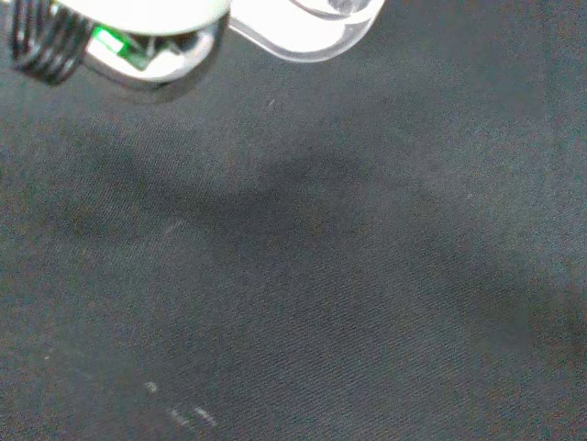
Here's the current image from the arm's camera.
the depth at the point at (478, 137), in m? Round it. 0.20 metres.
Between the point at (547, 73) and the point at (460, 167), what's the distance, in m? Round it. Straight line: 0.07 metres.
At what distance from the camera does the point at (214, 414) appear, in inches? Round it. The depth is 5 inches.
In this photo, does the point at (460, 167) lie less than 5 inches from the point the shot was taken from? no
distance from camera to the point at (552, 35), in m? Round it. The camera is 0.24 metres from the point at (552, 35).
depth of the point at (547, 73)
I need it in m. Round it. It's about 0.23 metres away.
